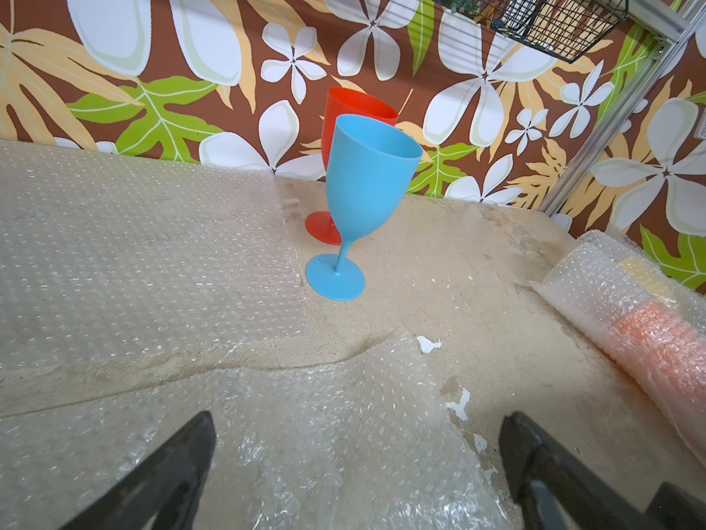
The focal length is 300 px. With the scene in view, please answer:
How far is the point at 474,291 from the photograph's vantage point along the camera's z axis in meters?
0.426

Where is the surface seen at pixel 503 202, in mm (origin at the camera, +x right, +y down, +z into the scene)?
(392, -152, 759)

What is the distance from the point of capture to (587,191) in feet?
2.387

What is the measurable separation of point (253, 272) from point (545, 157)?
0.726 m

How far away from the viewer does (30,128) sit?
40.9 centimetres

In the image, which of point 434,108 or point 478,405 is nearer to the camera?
point 478,405

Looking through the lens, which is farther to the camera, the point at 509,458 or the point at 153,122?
the point at 153,122

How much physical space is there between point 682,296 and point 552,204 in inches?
17.27

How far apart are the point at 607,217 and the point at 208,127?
0.862 metres

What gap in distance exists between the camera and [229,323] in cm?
28.0

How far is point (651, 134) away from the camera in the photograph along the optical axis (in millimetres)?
610

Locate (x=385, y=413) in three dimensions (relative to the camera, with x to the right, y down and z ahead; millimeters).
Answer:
(29, 120, 259)

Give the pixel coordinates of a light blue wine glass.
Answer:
(367, 184)

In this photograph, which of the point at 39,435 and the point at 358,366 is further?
the point at 358,366

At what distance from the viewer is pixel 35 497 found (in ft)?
0.560

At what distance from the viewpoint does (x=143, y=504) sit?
6.6 cm

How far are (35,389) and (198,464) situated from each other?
20.7 centimetres

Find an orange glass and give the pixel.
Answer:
(673, 353)

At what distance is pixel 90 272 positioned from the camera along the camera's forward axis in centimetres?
27.7
